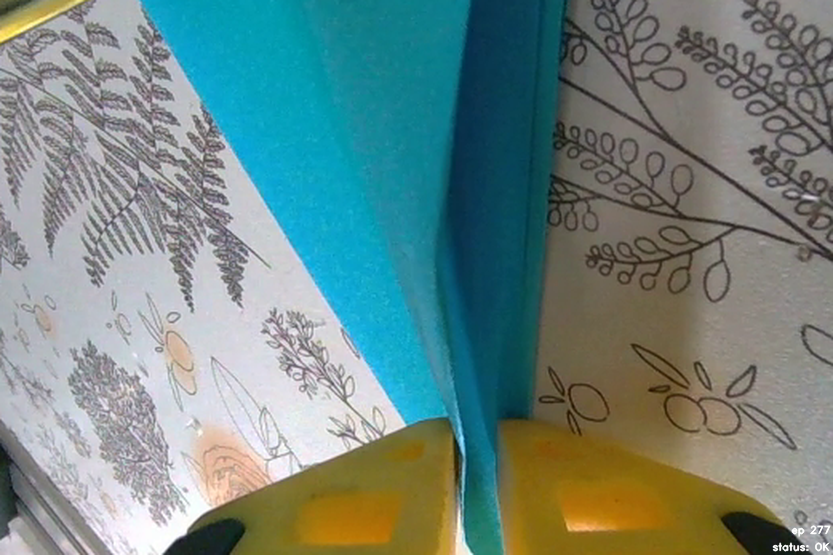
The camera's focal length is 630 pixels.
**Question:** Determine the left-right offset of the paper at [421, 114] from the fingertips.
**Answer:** 0.3 in to the left.

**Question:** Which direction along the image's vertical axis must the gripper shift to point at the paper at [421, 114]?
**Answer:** Up.

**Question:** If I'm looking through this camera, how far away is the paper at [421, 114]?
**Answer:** 3.0 in.

